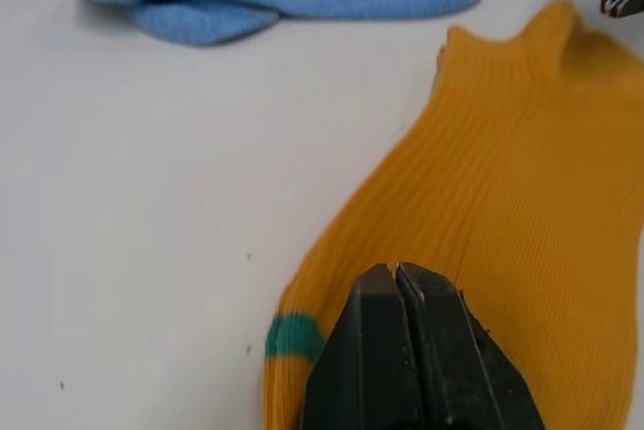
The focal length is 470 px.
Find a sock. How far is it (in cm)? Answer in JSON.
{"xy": [515, 188], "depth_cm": 13.7}
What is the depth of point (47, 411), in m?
0.107
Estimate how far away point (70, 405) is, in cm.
10.8
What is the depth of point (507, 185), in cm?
13.7
